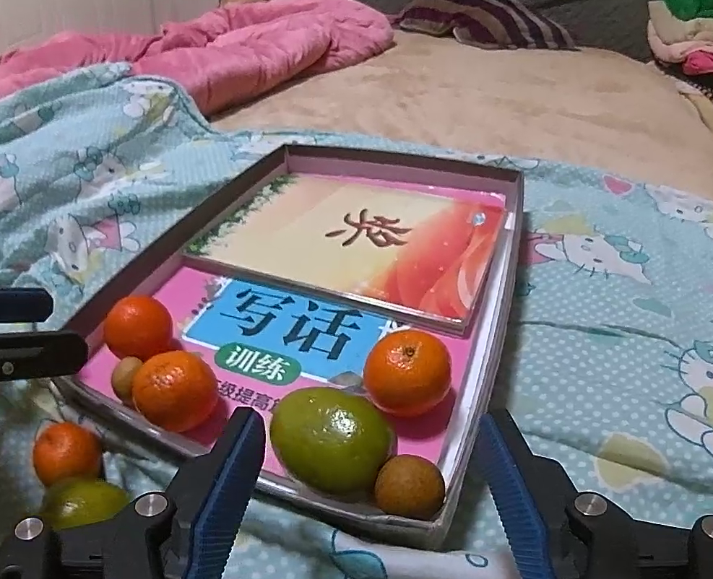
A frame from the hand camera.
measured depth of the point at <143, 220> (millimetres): 353
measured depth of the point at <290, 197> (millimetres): 361
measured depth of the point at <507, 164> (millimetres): 398
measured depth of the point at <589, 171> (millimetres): 384
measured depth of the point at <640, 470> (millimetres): 156
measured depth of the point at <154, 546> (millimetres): 65
